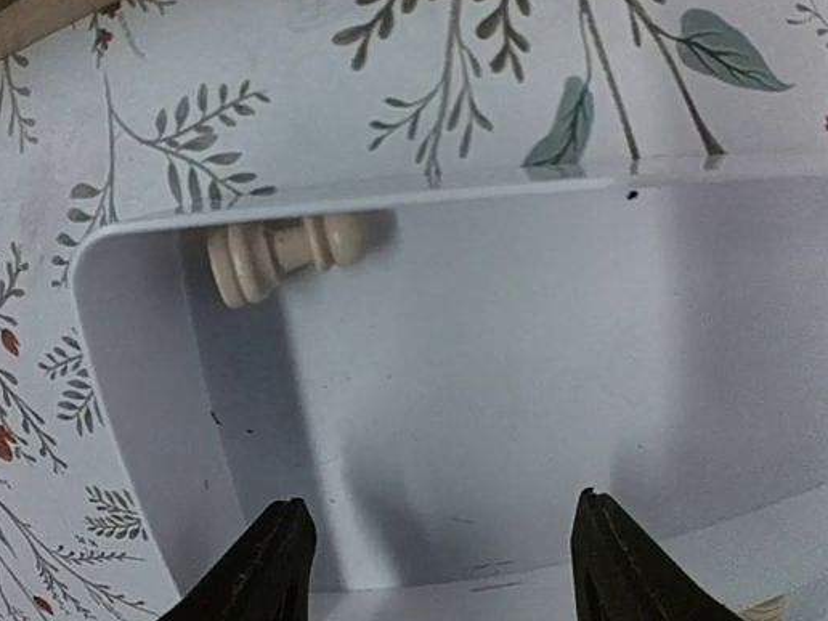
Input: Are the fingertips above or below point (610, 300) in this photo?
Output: below
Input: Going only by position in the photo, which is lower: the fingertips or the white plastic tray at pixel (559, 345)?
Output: the fingertips
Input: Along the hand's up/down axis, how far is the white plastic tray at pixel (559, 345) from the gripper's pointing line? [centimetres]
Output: up: 2.2 cm
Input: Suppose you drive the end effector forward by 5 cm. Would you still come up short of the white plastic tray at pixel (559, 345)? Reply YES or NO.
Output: NO
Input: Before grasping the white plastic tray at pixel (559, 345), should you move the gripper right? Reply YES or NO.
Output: YES
